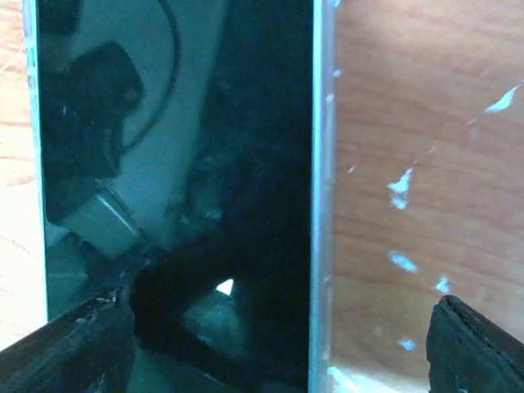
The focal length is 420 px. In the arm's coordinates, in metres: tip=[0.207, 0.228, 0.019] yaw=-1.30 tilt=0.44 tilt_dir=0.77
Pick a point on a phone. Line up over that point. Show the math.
Phone: pixel (179, 29)
Spot straight below the gripper: (284, 307)
Gap right in the picture: about -0.022 m
Gap up in the picture: about 0.063 m
Picture right, in the arm's axes = (cos(yaw), sin(yaw)) = (cos(-1.30), sin(-1.30)) = (0.267, -0.964)
Picture up, in the arm's axes = (-sin(yaw), cos(yaw)) = (0.964, 0.267)
Move = gap right * picture right + gap up * picture up = -0.022 * (0.267, -0.964) + 0.063 * (0.964, 0.267) = (0.055, 0.038) m
Target = tip + move = (0.207, 0.228) + (0.055, 0.038) = (0.262, 0.266) m
Distance to move = sqrt(0.055^2 + 0.038^2) = 0.067 m
Lined up before moving (within 0.02 m)? 0.067 >= 0.02, so no
